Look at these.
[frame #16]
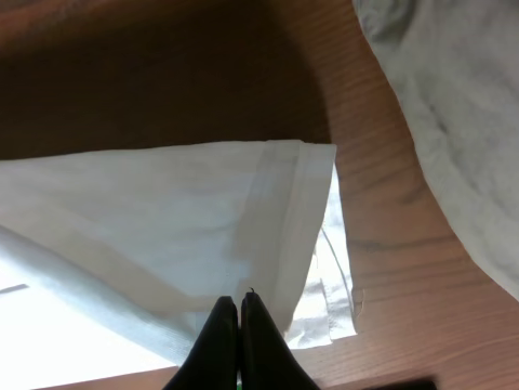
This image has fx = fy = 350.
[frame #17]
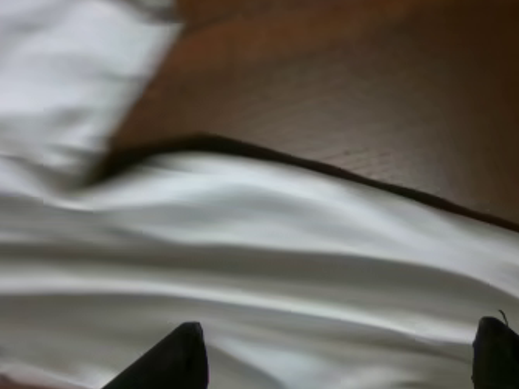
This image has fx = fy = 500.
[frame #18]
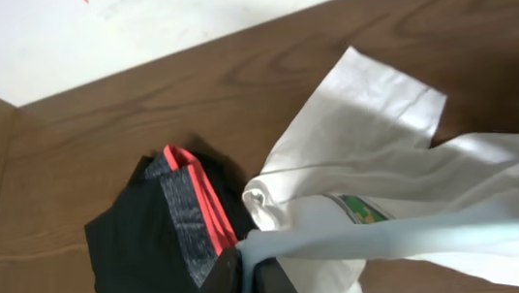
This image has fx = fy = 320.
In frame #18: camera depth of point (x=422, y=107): 0.45 m
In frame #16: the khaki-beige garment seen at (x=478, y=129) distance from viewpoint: 0.22 m
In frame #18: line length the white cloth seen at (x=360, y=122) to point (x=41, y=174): 0.61 m
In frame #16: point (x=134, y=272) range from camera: 0.24 m
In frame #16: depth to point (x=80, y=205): 0.23 m
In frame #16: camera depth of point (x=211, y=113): 0.21 m
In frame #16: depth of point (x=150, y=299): 0.24 m
